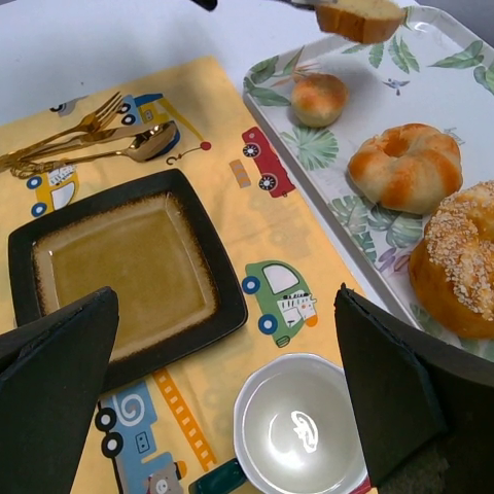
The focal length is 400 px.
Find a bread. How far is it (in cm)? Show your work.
Location: (406, 169)
Opposite edges: (370, 199), (448, 136)
Span in the image = sqrt((448 - 370)^2 + (199 - 136)^2) = 100 px
Real span ≈ 10.1 cm
Distance = focal length * real span / span in the image = 400 * 10.1 / 100 = 40.4 cm
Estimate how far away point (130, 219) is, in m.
0.423
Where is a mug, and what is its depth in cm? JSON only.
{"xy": [296, 437], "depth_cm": 31.8}
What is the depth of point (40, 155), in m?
0.483
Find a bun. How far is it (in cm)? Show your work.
Location: (319, 97)
Opposite edges: (291, 100), (346, 100)
Span in the image = 346 - 291 = 55 px
Real span ≈ 6.1 cm
Distance = focal length * real span / span in the image = 400 * 6.1 / 55 = 44.4 cm
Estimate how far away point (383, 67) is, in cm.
51.6
